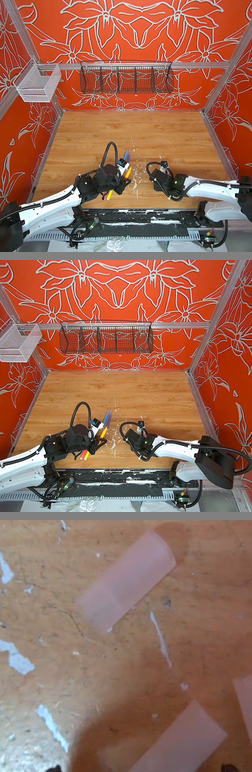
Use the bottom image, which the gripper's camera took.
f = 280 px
Estimate how far from the lens the point at (189, 731) is. No need to be exact. Write numbers in words.
Ten centimetres

Camera distance of the point at (97, 608)? No need to be exact. Write numbers in words.
Ten centimetres

Along the viewing direction, how far away is the point at (23, 554)? No need to be exact. Write numbers in words.
Eleven centimetres

